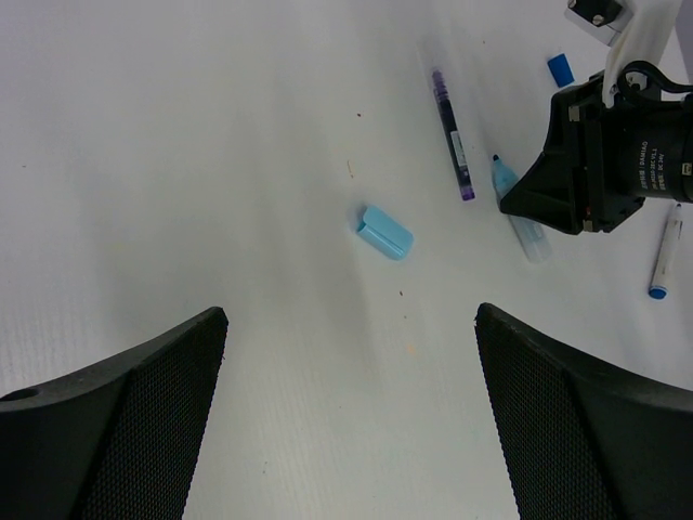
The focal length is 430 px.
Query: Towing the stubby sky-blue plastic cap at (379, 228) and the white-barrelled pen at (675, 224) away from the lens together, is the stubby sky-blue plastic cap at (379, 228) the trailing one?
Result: Yes
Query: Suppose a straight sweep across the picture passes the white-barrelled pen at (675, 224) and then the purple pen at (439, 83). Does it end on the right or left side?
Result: Left
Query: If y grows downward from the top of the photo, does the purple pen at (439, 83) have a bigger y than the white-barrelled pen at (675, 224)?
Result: No
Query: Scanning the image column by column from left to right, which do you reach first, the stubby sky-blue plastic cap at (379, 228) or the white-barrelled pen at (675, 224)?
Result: The stubby sky-blue plastic cap
